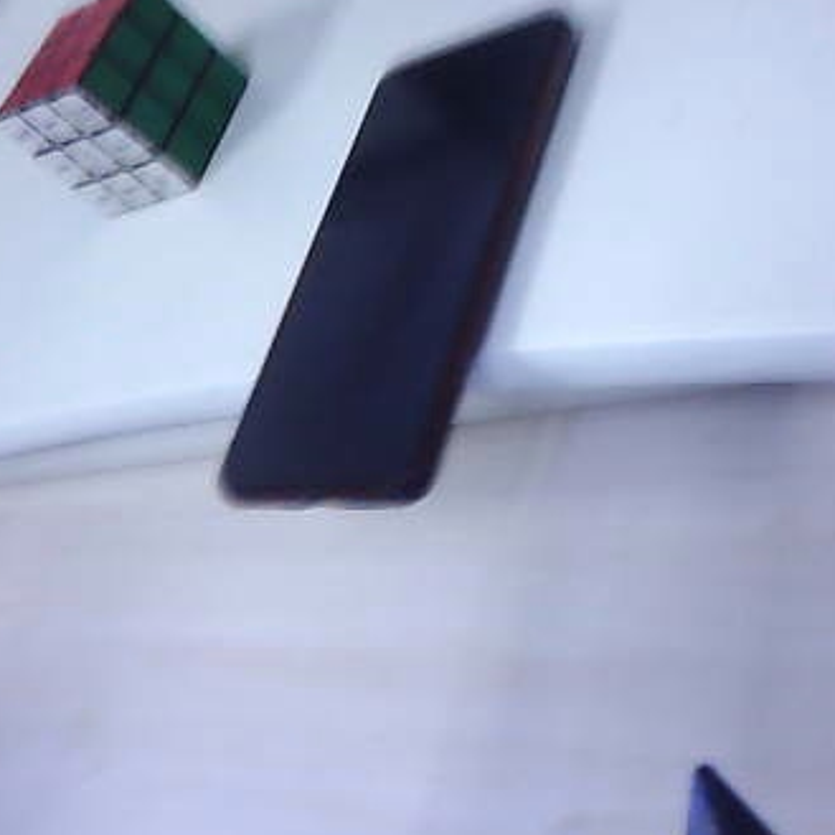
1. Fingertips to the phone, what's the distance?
About 218 millimeters
